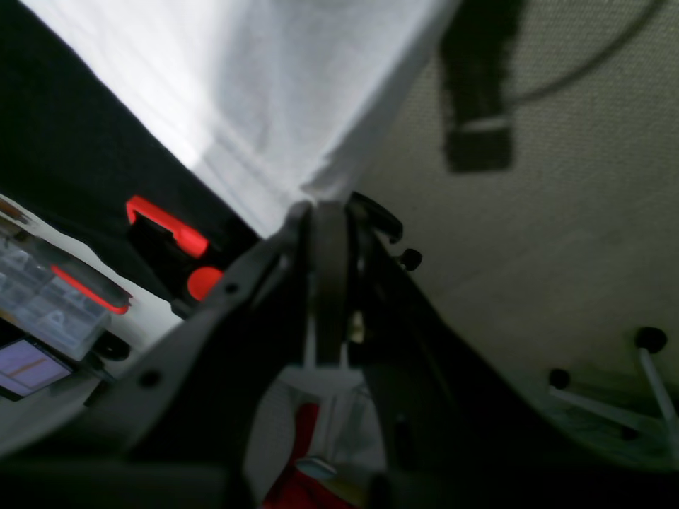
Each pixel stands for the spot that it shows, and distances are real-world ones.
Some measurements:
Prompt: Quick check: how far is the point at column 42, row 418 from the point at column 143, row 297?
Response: Roughly 148.9 centimeters in a straight line.

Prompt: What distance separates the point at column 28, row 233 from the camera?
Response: The depth is 37.3 centimeters.

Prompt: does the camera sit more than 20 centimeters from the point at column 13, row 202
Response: Yes

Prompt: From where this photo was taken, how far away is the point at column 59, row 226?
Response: It's 33.3 centimeters away.

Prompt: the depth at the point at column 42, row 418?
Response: 139.3 centimeters, roughly.

